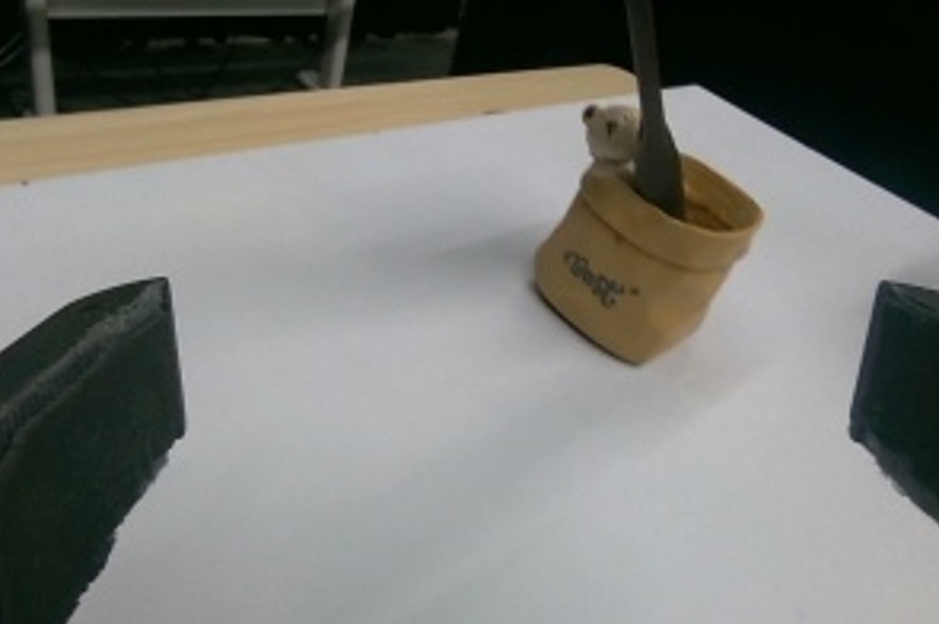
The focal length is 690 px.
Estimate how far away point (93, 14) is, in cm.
150.1
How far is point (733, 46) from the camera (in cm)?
134.9
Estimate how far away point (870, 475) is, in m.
0.301
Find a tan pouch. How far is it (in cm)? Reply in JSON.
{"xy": [631, 265], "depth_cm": 29.3}
